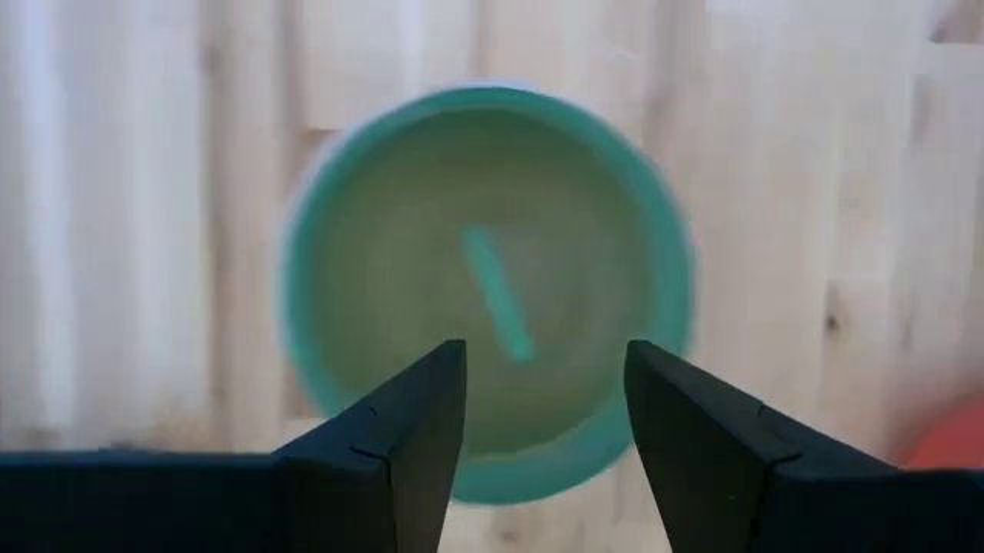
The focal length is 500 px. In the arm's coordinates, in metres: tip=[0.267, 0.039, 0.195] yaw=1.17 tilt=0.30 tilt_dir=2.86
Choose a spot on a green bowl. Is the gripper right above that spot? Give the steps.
Green bowl: pixel (491, 292)
Going straight down, the gripper lands at: (526, 299)
Gap right in the picture ≈ -0.020 m
Gap up in the picture ≈ 0.003 m
Picture right, in the arm's axes = (cos(yaw), sin(yaw)) = (cos(1.17), sin(1.17)) = (0.390, 0.921)
Picture up, in the arm's axes = (-sin(yaw), cos(yaw)) = (-0.921, 0.390)
Move = gap right × picture right + gap up × picture up = -0.020 × (0.390, 0.921) + 0.003 × (-0.921, 0.390) = (-0.011, -0.017) m
New position = tip + move = (0.267, 0.039) + (-0.011, -0.017) = (0.256, 0.022) m
Distance to move = √((-0.011)² + (-0.017)²) = 0.02025 m
Lined up (within 0.02 m)? 0.02025 ≥ 0.02, so no
